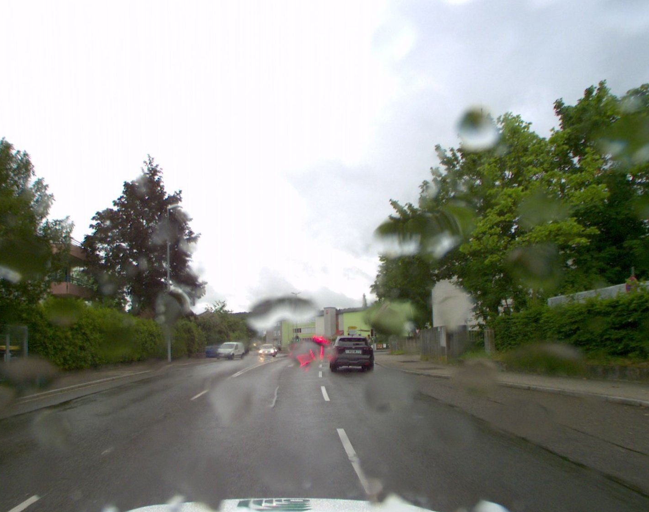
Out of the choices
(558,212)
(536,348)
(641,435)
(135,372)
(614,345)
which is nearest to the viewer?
(641,435)

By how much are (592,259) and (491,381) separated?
940cm

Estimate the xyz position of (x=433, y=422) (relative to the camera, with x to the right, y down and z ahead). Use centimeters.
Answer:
(180, 278, 745)

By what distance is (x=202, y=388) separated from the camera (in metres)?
12.5

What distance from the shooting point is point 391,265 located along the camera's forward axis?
5028 cm

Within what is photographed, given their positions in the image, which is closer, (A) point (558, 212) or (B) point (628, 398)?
(B) point (628, 398)

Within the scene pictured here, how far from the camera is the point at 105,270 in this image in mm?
34478

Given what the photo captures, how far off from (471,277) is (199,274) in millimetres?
20737

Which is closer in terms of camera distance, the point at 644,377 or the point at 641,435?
the point at 641,435

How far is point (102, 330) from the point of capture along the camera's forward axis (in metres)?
21.3

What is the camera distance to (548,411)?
27.8ft

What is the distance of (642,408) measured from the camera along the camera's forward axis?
8.61 metres

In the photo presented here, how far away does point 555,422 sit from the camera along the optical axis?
753 cm

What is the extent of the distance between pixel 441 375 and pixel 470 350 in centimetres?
339

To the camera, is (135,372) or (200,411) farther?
(135,372)

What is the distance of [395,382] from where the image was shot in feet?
46.4

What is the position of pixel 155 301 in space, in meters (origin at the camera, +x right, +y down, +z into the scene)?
(-12.43, 3.20, 30.95)

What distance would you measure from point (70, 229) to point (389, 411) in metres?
10.6

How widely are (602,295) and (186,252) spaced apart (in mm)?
30092

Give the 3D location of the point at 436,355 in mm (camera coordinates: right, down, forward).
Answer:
(5577, 5103, 23053)

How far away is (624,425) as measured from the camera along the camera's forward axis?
7155mm

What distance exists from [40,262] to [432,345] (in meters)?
19.0

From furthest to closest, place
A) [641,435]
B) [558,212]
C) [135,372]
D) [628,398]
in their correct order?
[135,372], [558,212], [628,398], [641,435]
